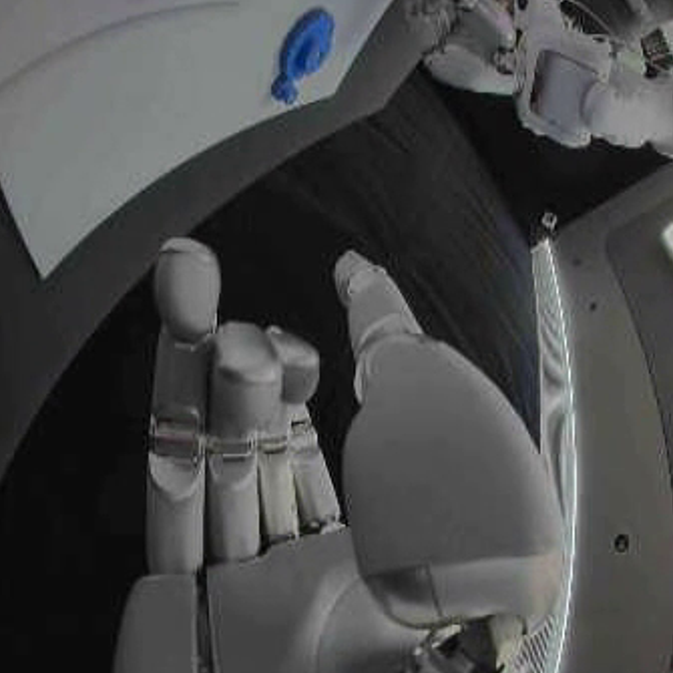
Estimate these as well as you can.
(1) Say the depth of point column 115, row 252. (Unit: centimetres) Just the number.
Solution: 18.8
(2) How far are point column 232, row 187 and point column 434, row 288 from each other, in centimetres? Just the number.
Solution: 98.7
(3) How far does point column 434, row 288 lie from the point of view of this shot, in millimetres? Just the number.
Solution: 1133
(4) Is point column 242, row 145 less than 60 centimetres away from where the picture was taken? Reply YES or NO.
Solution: YES
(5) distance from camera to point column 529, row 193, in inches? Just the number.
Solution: 88.8
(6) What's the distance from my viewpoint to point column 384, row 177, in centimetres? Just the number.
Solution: 113.9
